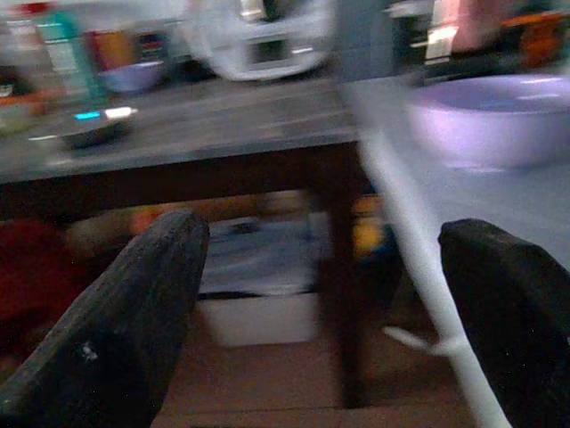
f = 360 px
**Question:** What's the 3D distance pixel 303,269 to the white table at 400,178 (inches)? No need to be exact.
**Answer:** 22

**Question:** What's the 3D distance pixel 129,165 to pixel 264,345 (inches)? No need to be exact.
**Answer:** 28

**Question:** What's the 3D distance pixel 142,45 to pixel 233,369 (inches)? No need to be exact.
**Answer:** 33

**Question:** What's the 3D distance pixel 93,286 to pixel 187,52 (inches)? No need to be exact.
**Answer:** 38

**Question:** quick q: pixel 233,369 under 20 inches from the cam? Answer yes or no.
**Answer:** No.

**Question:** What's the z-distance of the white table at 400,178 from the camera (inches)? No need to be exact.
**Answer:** 13

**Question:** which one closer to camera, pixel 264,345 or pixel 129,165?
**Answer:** pixel 129,165

